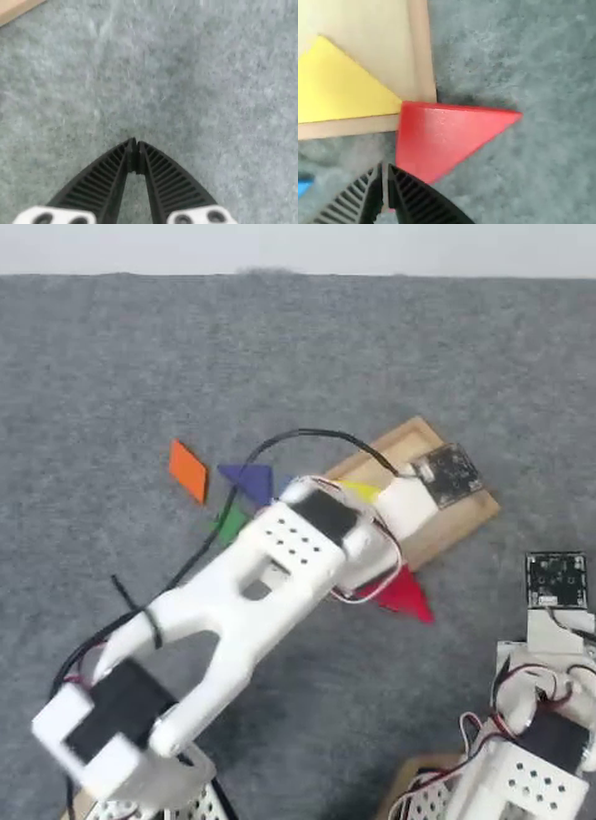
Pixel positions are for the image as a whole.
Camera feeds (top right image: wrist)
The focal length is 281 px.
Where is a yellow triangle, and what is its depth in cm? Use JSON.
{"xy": [329, 90], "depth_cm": 15.7}
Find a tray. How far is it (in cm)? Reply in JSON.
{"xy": [418, 40], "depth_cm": 14.5}
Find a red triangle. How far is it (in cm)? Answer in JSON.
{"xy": [447, 136], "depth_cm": 14.9}
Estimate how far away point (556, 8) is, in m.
0.14
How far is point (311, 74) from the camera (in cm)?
15.5
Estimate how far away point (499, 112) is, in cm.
14.4
